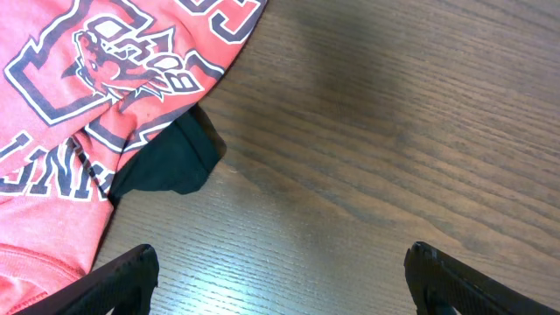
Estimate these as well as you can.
By my estimate, the spot at (203,83) is 211 mm from the camera.
Seen from the camera, the spot at (493,207) lies at a depth of 221 mm.
The distance from the camera to the spot at (401,168) is 222 mm.
